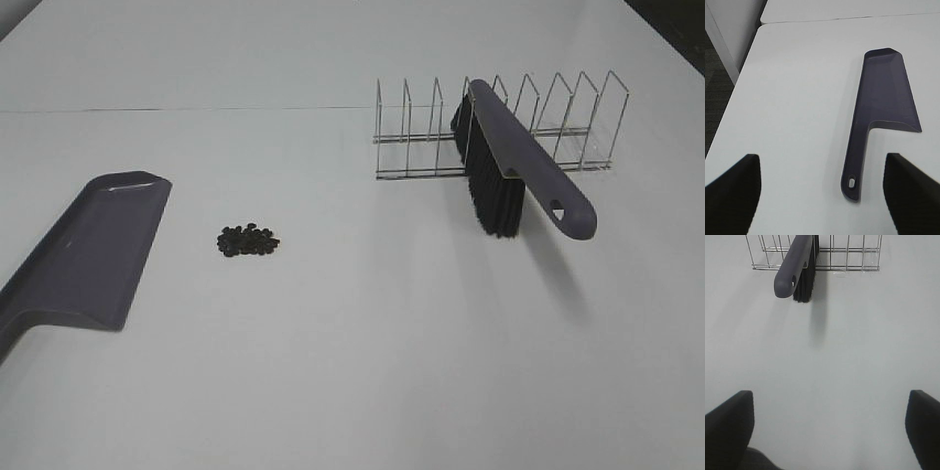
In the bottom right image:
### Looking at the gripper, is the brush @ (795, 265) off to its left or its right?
Left.

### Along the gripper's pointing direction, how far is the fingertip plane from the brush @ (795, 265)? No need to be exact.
29 cm.

